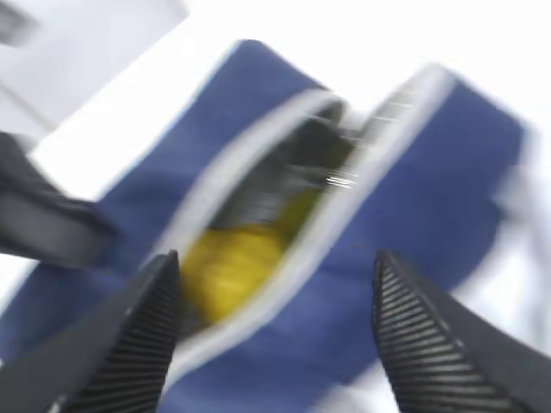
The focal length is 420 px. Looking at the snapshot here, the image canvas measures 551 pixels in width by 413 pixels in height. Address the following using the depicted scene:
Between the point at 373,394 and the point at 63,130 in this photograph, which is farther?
the point at 63,130

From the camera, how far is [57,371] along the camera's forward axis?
0.216ft

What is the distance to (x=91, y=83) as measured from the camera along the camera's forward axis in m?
0.635

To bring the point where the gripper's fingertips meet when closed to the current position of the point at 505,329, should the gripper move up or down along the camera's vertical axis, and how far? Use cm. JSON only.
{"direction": "down", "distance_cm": 7.2}

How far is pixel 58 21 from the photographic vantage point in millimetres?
759

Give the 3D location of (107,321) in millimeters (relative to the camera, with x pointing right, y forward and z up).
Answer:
(-33, 82, -25)

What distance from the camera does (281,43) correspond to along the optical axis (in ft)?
1.737

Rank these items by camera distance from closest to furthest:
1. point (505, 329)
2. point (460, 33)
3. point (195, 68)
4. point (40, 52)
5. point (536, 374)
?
point (536, 374) → point (505, 329) → point (460, 33) → point (195, 68) → point (40, 52)

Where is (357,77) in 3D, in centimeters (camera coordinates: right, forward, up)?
(8.7, 45.9, 12.3)

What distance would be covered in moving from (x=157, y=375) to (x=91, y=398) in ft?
0.129

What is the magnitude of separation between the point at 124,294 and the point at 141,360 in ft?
0.047

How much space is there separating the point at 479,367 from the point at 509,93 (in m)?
0.383

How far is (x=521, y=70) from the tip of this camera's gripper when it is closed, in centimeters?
37.9

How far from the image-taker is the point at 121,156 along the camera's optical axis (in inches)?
20.73

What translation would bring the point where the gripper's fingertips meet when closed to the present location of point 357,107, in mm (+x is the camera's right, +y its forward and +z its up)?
(85, 319, 111)

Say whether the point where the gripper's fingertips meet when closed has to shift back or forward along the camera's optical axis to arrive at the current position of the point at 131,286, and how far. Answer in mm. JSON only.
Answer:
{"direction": "back", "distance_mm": 25}

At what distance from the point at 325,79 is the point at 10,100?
538 millimetres

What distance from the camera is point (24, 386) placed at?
2.41 inches

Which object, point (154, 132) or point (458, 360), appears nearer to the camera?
point (458, 360)

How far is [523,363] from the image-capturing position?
69 mm

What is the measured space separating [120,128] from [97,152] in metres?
0.043

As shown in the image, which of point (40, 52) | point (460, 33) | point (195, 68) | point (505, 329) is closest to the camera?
point (505, 329)

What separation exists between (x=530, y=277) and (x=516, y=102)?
16.0 centimetres

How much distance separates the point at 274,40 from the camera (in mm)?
537

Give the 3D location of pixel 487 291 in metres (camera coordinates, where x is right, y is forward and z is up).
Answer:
(0.155, 0.315, -0.075)

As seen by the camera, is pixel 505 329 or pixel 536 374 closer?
pixel 536 374

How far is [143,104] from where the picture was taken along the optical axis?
0.565m
